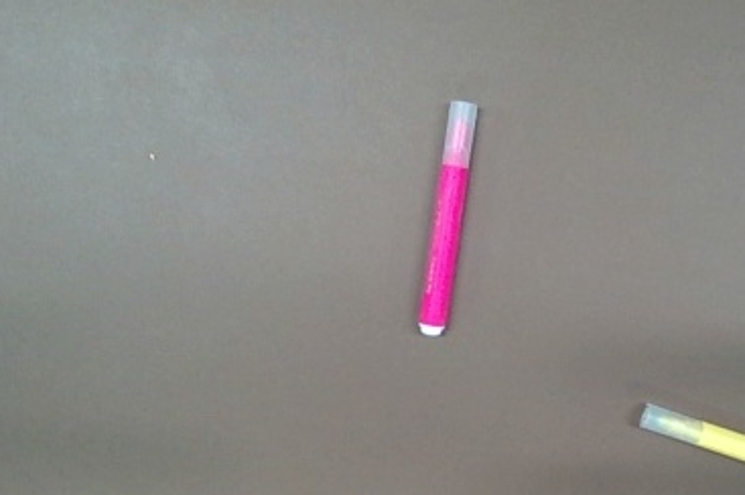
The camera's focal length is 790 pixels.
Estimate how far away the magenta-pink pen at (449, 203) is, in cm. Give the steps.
Real span ≈ 13.4 cm
Endpoints: (431, 336), (464, 103)
Span in the image = √((464 − 431)² + (336 − 103)²) = 235 px
Depth = focal length × real span ÷ span in the image = 790 × 13.4 ÷ 235 = 45.0 cm
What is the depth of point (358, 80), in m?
0.45
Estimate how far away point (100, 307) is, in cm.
47.3
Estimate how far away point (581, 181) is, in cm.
45.5
